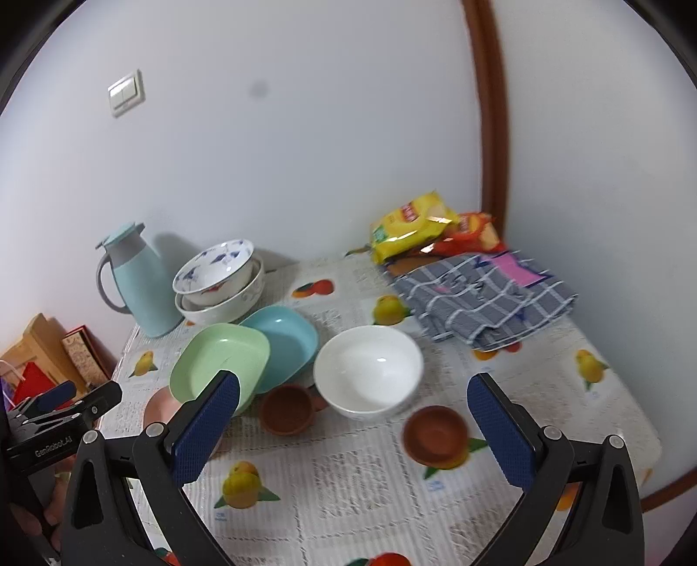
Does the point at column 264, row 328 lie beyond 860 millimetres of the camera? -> no
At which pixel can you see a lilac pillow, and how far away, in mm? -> lilac pillow not found
